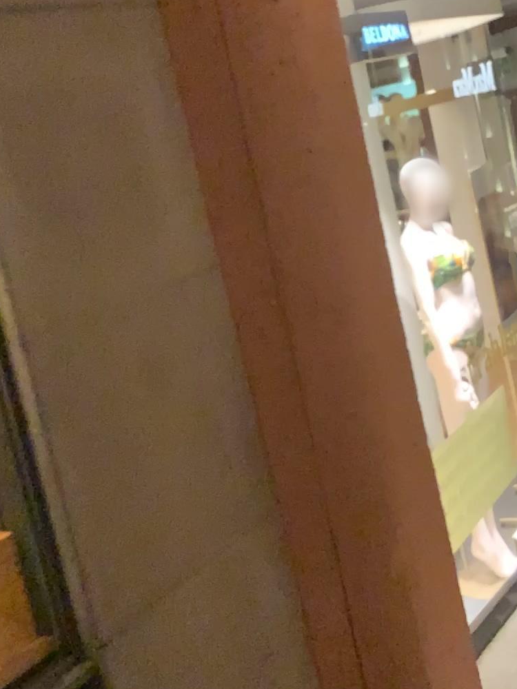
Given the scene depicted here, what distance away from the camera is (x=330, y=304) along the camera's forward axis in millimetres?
2439

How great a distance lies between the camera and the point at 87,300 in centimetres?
179

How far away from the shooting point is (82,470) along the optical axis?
175cm

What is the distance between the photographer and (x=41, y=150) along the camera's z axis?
174 centimetres

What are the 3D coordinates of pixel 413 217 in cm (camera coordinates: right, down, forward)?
(64, -52, 455)

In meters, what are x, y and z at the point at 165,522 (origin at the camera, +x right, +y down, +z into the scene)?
(-0.16, 0.30, 1.93)

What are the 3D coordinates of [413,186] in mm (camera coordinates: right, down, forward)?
(637, -651, 4526)

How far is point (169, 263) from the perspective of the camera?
78.3 inches

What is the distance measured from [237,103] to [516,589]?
228 cm

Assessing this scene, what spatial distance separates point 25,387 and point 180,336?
0.38 meters

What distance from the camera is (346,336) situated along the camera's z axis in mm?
2478

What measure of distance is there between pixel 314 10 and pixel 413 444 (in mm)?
1039

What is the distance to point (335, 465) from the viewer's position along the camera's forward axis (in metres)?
2.41

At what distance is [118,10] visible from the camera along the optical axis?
1908 mm

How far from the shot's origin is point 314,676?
227 cm
